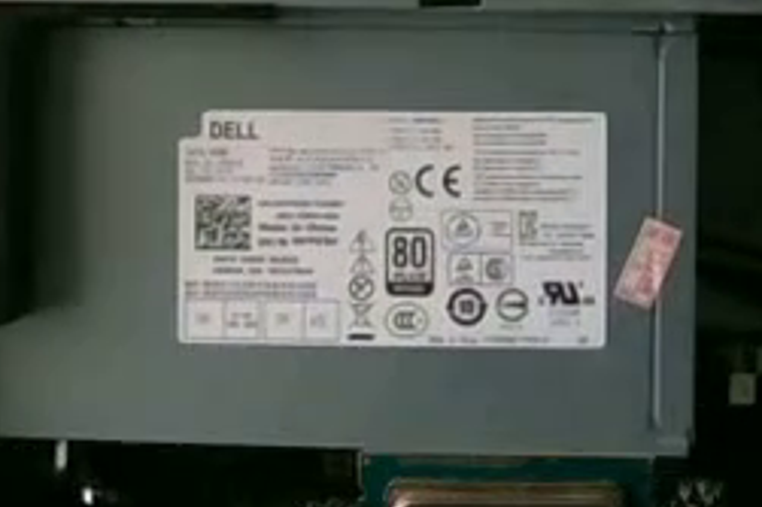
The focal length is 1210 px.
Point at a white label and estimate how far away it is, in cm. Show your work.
Pixel: (338, 229)
Endpoints: (179, 228), (604, 231)
Apparent size = √((604 − 179)² + (231 − 228)²) = 425 px
Physical size ≈ 7.7 cm
Depth = focal length × physical size ÷ apparent size = 1210 × 7.7 ÷ 425 = 21.9 cm
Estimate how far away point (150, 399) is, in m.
0.22
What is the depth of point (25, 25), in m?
0.22
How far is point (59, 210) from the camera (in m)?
0.22
